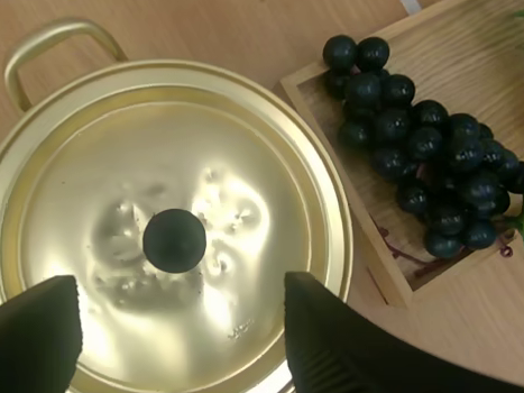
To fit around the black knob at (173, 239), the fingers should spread 25 millimetres.
